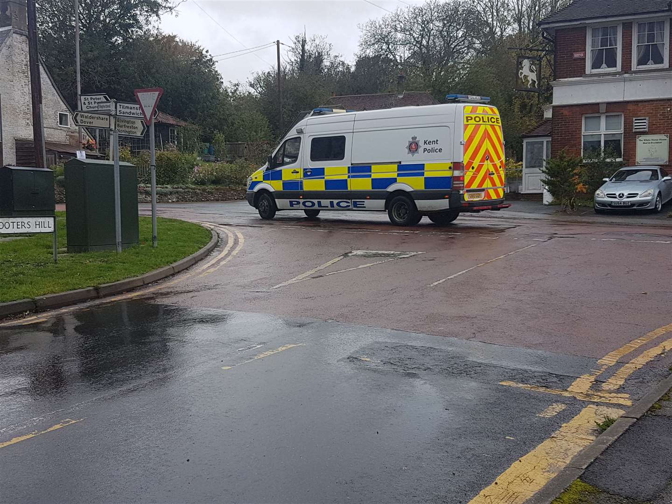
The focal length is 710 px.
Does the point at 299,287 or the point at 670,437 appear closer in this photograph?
the point at 670,437

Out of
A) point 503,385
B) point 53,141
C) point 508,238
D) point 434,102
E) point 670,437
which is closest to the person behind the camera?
point 670,437

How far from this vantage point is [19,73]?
41.8 meters

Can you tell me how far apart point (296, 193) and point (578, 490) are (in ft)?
55.4

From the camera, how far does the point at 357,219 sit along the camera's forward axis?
21.0 metres

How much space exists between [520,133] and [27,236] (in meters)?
39.4

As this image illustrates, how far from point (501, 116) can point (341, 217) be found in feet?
109

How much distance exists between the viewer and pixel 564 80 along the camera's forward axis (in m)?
28.4

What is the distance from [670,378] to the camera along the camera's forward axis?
17.8 ft

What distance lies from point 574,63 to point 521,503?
27.5 metres

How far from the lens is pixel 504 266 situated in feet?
37.1

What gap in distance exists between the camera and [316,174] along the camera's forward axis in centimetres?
1967

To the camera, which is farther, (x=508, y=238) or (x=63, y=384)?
(x=508, y=238)

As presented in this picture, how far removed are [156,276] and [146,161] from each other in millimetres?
24949

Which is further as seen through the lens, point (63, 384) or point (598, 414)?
point (63, 384)

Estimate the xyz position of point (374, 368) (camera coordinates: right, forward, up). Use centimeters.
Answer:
(32, 593, -97)

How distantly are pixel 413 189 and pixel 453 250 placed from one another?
4.58 meters

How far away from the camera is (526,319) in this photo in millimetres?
7695

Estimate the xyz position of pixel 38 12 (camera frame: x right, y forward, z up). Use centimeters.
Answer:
(-2109, 5075, 1702)

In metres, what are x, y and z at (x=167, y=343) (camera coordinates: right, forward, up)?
(-1.66, 7.05, -0.90)

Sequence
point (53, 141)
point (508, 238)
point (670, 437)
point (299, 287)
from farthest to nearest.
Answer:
point (53, 141)
point (508, 238)
point (299, 287)
point (670, 437)

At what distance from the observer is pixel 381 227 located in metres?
18.1

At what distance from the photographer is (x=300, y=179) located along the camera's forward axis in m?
20.0
